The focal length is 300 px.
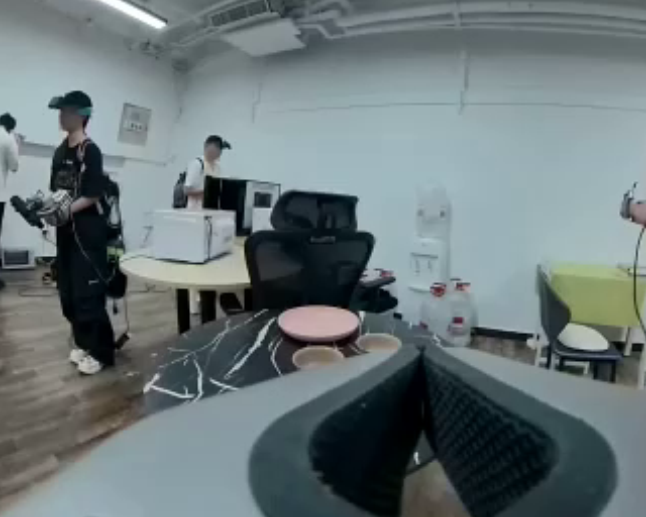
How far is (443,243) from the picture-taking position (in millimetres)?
2417

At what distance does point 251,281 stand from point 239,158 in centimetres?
307.3

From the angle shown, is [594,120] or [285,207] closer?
[285,207]

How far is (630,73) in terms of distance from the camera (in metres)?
1.446

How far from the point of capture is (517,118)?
6.758 feet

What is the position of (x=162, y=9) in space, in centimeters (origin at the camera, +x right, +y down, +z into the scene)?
(-218.2, -285.1, 298.0)

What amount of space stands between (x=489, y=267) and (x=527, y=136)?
1214 mm

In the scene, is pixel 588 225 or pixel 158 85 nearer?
pixel 588 225

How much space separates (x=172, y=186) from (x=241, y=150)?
173.4 centimetres

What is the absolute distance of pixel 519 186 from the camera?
213.3cm

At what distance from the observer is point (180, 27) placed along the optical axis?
3.412 m

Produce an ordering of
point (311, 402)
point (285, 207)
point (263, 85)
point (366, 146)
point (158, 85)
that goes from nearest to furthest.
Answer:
point (311, 402)
point (285, 207)
point (366, 146)
point (263, 85)
point (158, 85)

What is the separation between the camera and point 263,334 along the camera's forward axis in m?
0.949

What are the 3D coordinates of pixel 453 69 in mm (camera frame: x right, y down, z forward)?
(1139, -1760, 2302)

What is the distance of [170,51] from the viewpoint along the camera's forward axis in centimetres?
401.6

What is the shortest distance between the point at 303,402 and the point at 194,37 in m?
4.793

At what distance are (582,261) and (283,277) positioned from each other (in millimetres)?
2359

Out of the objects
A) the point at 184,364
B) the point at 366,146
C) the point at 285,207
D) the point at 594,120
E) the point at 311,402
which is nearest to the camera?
the point at 311,402

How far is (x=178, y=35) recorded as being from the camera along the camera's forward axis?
11.822ft

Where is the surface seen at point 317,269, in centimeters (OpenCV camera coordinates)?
(-2.1, 4.4, 123.5)

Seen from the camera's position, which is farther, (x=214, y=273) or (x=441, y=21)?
(x=441, y=21)

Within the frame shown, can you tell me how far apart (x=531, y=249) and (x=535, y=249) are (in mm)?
35

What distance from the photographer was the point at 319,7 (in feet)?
7.895
